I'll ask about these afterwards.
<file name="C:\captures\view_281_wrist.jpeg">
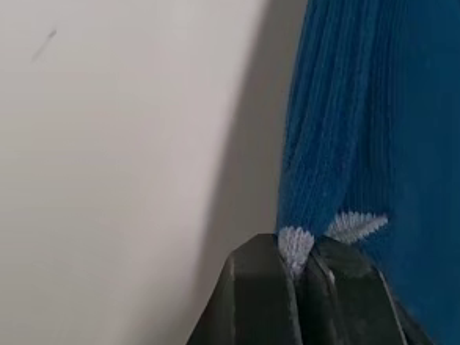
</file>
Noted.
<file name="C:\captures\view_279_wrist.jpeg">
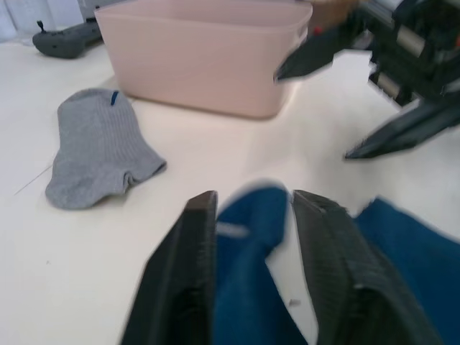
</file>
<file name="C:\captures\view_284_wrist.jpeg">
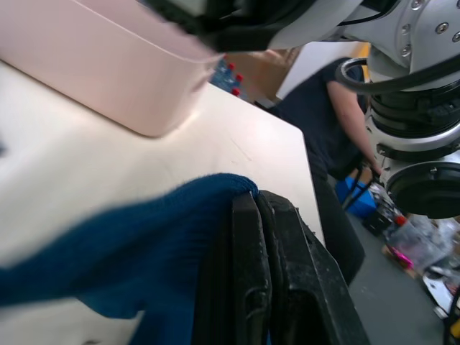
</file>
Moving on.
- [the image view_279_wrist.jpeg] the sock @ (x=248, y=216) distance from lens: 188 mm
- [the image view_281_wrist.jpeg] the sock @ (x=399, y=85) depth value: 120 mm
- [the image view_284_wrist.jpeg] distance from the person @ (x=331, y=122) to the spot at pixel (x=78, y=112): 890 mm
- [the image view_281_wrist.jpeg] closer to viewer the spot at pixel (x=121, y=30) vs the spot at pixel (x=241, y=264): The spot at pixel (x=241, y=264)
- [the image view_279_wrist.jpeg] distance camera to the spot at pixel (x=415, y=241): 178 mm
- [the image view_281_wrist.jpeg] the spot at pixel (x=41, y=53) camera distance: 135 mm
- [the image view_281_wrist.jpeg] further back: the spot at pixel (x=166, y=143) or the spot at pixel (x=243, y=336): The spot at pixel (x=166, y=143)
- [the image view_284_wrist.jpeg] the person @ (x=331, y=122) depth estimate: 1008 mm
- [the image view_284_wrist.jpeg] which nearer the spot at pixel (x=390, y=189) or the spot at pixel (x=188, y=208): The spot at pixel (x=188, y=208)
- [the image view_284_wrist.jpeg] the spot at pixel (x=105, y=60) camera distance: 266 mm
